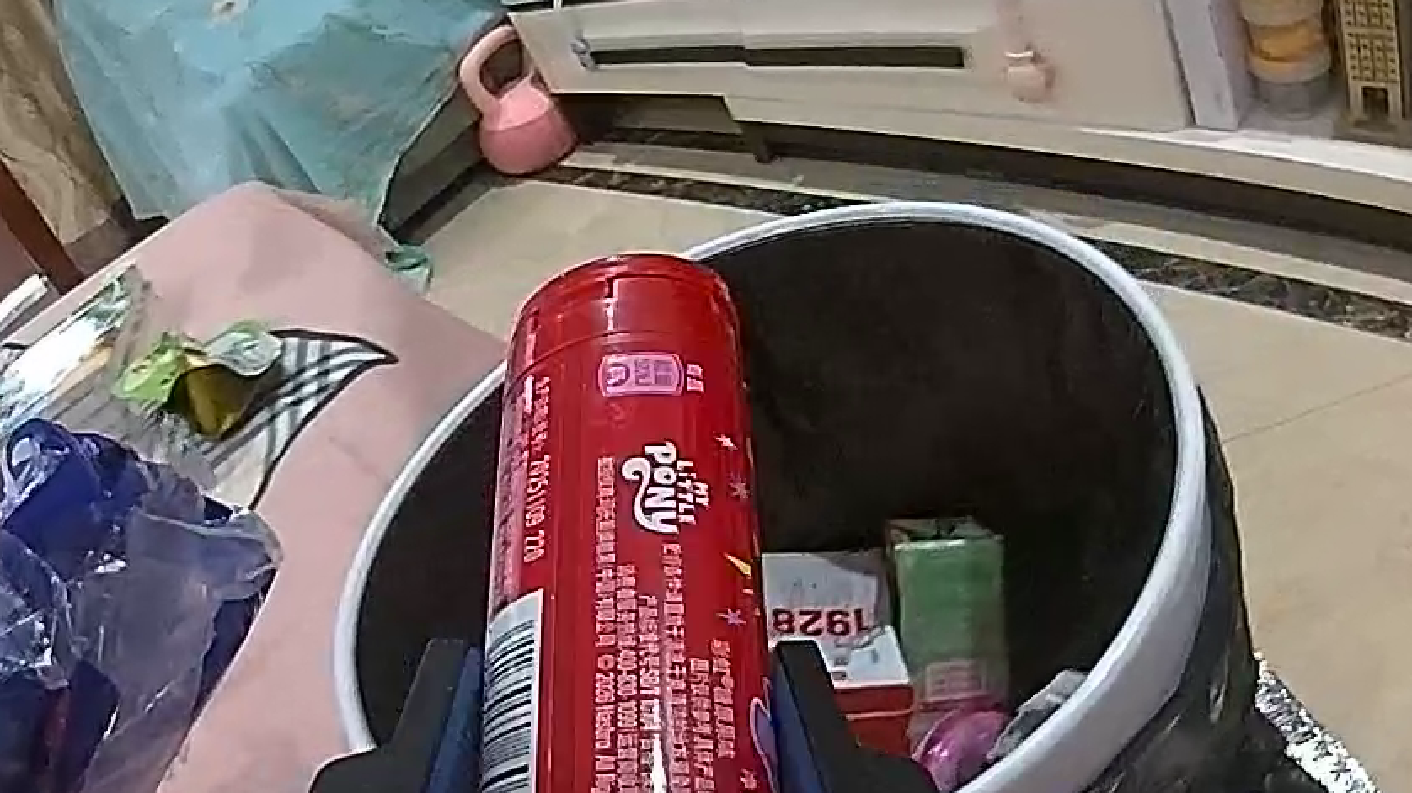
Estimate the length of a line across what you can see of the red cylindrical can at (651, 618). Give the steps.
True size ≈ 3.0 cm
Opposite edges: (487, 618), (762, 618)
Size in the image = 762 − 487 = 275 px
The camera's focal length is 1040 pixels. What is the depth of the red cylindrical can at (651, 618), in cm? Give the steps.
Depth = focal length × true size ÷ size in the image = 1040 × 3.0 ÷ 275 = 11.3 cm
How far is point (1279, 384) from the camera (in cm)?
76.7
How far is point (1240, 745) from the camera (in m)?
0.161
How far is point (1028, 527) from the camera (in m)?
0.298
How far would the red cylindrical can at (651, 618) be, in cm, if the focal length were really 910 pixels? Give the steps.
Depth = focal length × true size ÷ size in the image = 910 × 3.0 ÷ 275 = 9.9 cm
